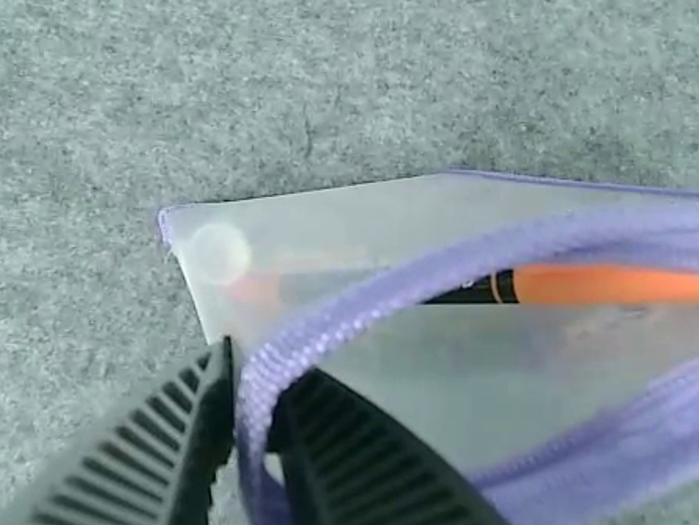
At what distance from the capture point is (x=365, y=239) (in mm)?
310

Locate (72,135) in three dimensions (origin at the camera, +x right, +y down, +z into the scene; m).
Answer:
(-0.118, -0.055, 0.294)

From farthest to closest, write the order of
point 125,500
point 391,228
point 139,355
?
point 391,228, point 139,355, point 125,500

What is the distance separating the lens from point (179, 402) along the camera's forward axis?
4.53 inches

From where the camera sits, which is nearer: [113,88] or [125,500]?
[125,500]

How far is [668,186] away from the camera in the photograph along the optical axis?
339mm

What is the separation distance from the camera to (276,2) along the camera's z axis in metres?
0.318

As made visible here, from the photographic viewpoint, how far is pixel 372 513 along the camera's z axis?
0.299 ft

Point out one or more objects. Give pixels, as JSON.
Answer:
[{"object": "orange pen", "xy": [609, 286]}, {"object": "purple zipper", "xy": [671, 235]}]

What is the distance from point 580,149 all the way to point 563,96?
0.026 metres

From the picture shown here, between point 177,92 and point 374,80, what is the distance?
8.9cm

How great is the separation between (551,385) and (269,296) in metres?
0.128

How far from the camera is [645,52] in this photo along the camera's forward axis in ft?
1.138

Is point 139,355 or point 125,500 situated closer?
point 125,500

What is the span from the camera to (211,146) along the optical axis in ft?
0.996

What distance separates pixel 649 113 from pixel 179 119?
0.716ft

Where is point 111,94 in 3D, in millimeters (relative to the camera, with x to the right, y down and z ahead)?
(-103, -73, 299)

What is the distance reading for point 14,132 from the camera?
29.0cm
